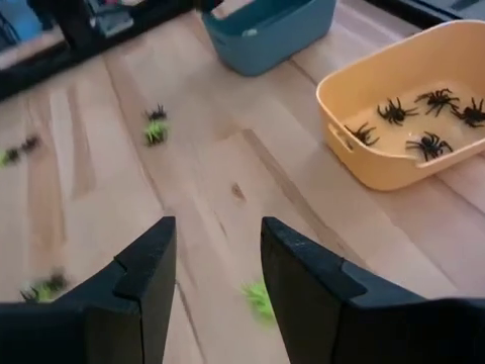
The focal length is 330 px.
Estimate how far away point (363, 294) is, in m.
0.06
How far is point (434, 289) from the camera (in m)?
0.22
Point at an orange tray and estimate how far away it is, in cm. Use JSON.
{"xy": [407, 111], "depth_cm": 30.0}
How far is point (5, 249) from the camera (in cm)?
34.5
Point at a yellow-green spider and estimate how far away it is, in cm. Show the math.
Pixel: (258, 299)
Opposite edges: (252, 284), (265, 323)
Size in the image = sqrt((265 - 252)^2 + (323 - 284)^2) = 41 px
Real size: about 2.9 cm
Depth = focal length * real size / size in the image = 330 * 2.9 / 41 = 23.3 cm
